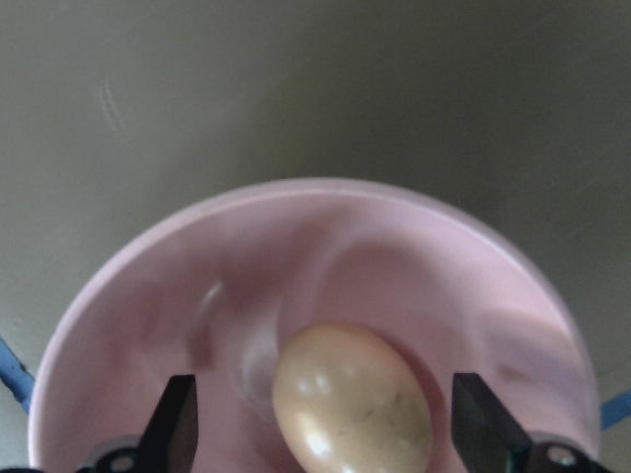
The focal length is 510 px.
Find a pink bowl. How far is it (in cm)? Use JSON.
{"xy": [205, 296], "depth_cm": 17.3}
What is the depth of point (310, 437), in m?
0.135
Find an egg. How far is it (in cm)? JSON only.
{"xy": [349, 401], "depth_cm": 13.6}
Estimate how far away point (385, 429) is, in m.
0.138
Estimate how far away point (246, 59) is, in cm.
15.6
